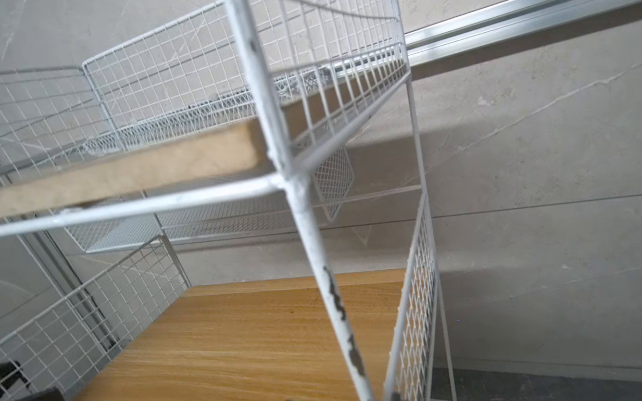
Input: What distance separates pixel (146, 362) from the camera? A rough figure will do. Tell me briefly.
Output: It's 285 mm away.
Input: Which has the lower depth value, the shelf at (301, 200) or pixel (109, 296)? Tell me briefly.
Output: The shelf at (301, 200), by the look of it.
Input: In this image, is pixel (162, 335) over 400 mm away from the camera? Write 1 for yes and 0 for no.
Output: 0
